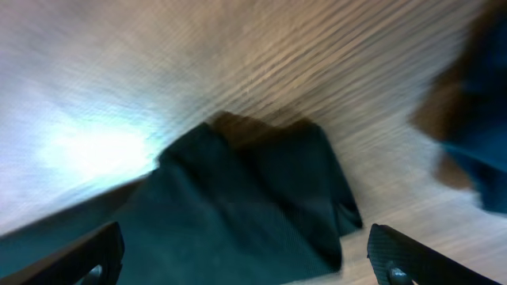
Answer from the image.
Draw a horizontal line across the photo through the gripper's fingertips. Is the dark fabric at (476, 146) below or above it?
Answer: The dark fabric at (476, 146) appears above the gripper's fingertips in the photo.
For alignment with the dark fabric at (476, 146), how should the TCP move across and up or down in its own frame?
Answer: Approximately 0.096 metres to the right and 0.024 metres up.
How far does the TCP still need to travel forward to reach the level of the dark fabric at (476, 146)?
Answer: Still 0.027 metres.
